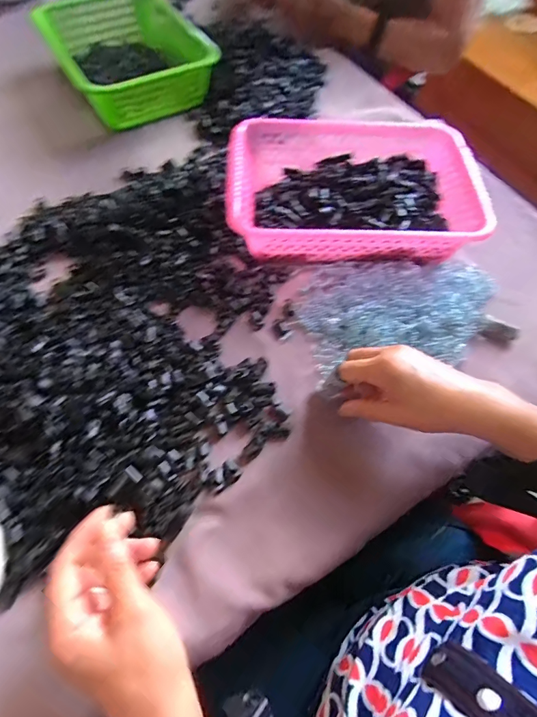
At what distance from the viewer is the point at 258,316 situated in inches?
17.85

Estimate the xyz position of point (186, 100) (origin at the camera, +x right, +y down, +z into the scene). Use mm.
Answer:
(-137, -434, 646)

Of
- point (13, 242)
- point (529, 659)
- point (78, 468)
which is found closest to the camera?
point (529, 659)

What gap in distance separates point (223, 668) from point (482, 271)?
1.771 ft

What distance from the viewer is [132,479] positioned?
0.349 m

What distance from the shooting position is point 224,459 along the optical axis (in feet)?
1.229

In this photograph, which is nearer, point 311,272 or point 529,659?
point 529,659

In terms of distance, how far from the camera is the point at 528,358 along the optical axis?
0.454m

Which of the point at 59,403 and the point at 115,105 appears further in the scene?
the point at 115,105

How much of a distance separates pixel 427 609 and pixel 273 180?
1.789ft

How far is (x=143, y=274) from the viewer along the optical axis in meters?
0.471

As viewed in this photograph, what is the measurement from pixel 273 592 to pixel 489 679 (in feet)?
0.550

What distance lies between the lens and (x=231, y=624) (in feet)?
1.034

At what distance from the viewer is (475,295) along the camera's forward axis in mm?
474

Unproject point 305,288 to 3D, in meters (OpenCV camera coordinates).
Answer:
(0.046, -0.087, 0.480)

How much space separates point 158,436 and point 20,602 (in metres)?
0.166

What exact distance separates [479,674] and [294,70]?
0.889m

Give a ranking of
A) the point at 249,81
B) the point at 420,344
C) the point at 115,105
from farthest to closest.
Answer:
the point at 249,81
the point at 115,105
the point at 420,344

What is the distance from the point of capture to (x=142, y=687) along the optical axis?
22.5 cm

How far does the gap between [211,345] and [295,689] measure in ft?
1.151

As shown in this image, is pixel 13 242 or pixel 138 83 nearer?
pixel 13 242

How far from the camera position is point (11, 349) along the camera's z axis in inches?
15.25

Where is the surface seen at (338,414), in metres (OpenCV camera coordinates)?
(0.073, 0.058, 0.400)
